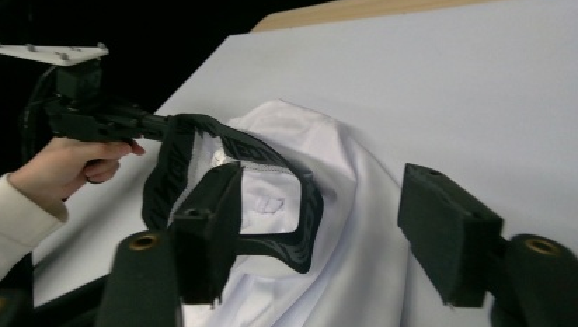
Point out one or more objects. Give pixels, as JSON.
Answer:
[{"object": "slack band", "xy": [177, 153]}]

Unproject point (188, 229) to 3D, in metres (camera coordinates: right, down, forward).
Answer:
(-0.021, 0.014, 0.064)

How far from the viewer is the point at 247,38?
56.2cm

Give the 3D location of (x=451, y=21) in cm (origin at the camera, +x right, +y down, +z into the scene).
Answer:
(14.8, -12.9, 27.4)

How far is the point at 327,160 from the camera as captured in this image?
216 mm

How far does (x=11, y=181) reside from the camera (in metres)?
0.332

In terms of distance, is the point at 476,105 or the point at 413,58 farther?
the point at 413,58

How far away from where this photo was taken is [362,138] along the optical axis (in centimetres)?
24.1

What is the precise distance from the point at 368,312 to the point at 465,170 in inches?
3.94

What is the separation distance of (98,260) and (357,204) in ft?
1.024

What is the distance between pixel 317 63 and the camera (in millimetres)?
357

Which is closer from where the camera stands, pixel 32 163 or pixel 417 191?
pixel 417 191

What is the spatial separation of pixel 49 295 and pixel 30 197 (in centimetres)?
11.7

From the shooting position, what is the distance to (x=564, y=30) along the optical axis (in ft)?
0.670

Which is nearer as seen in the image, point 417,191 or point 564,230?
point 417,191

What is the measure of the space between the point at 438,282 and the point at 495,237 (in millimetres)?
20

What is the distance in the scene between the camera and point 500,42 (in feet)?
0.745

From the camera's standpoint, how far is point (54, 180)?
0.346 metres
